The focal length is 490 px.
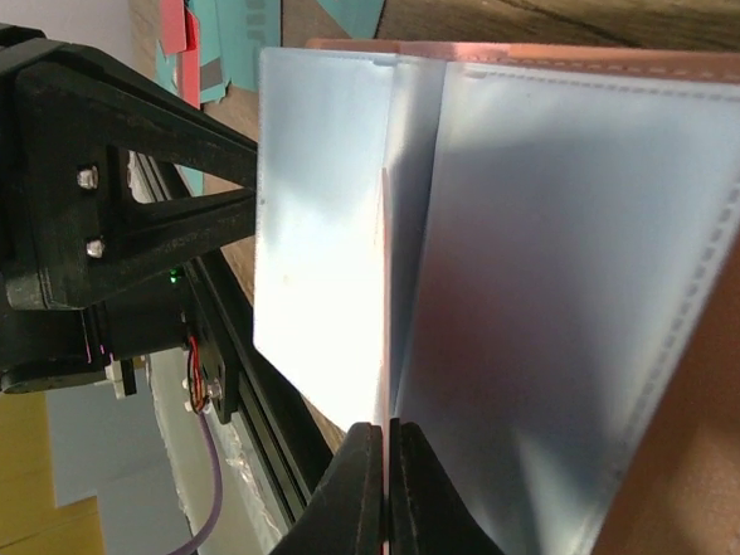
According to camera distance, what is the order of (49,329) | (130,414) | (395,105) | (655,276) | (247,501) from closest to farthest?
1. (655,276)
2. (395,105)
3. (49,329)
4. (247,501)
5. (130,414)

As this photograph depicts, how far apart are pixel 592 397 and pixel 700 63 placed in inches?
2.00

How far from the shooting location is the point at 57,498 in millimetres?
3271

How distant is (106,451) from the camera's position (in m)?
3.550

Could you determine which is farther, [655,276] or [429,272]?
[429,272]

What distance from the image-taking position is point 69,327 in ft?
1.040

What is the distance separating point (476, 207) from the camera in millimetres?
87

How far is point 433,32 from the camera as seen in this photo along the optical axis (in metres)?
0.114

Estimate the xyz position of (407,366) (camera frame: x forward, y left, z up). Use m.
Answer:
(0.110, -0.008, -0.020)

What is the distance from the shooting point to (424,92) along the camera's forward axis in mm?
90

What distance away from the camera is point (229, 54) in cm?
23.3

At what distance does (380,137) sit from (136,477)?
3985mm

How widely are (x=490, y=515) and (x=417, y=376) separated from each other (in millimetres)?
31

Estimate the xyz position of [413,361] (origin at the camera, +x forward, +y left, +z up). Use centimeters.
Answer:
(10.8, -1.0, -1.9)

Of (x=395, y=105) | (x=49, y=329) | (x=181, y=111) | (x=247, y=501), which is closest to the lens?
(x=395, y=105)

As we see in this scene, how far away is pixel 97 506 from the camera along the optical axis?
3268 mm

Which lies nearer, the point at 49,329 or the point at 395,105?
the point at 395,105

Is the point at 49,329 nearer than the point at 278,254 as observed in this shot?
No

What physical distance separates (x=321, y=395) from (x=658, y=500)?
8.5 centimetres

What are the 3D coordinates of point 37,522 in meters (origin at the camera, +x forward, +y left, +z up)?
(3.164, 2.140, -1.578)

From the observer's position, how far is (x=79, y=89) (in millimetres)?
120

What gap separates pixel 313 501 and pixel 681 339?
0.054m

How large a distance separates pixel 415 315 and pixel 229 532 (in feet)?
1.361
